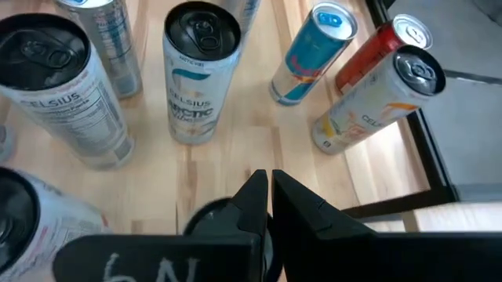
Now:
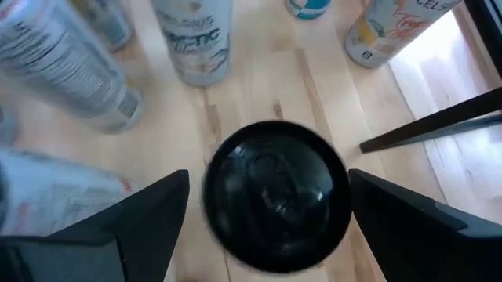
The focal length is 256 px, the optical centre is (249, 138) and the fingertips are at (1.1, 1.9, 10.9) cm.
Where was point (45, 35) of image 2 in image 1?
[86, 100]
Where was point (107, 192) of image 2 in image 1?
[92, 226]
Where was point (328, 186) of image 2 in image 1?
[270, 257]
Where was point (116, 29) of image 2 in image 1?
[128, 84]
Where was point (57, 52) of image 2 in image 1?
[89, 110]
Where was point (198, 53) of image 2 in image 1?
[192, 122]
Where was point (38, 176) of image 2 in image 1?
[57, 208]
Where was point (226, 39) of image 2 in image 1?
[217, 114]
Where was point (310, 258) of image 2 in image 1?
out of view
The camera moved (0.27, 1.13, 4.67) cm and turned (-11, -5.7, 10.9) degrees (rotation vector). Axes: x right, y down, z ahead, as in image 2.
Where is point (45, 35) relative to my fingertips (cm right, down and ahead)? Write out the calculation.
Match in image 1: (86, 100)
Lens distortion: small
With the camera's turn undone = (86, 100) rotated by (11, 5.7, -10.9) degrees = (106, 81)
Parallax in x = 106 - 45 = 61 px
Pixels from centre = 106 - 249 = -143 px
Depth = (focal length * move right - pixels from centre * move ahead) / parallax = (256 * 0.27 - (-143) * 4.67) / 61 = (69.12 - (-667.81)) / 61 = 736.93 / 61 = 12.1 cm
Right of the camera ~ -9.8 cm
Down from the camera ~ -4.9 cm
Offset = (right, down, depth) - fingertips = (-9.8, -4.9, 12.1) - (1.1, 1.9, 10.9) = (-10.9, -6.8, 1.2) cm
Would closing now pinch that exact spot? no
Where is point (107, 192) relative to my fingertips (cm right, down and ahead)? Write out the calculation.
Match in image 1: (92, 226)
Lens distortion: small
With the camera's turn undone = (92, 226) rotated by (11, 5.7, -10.9) degrees = (145, 194)
Parallax in x = 145 - 107 = 38 px
Pixels from centre = 145 - 249 = -104 px
Depth = (focal length * move right - pixels from centre * move ahead) / parallax = (256 * 0.27 - (-104) * 4.67) / 38 = (69.12 - (-485.68)) / 38 = 554.8 / 38 = 14.6 cm
Right of the camera = (x - centre x) * depth / focal length = (107 - 249) * 14.6 / 256 = -8.1 cm
Down from the camera = (y - centre y) * depth / focal length = (192 - 138) * 14.6 / 256 = 3.1 cm
Offset = (right, down, depth) - fingertips = (-8.1, 3.1, 14.6) - (1.1, 1.9, 10.9) = (-9.2, 1.2, 3.7) cm
Would closing now pinch that exact spot? no
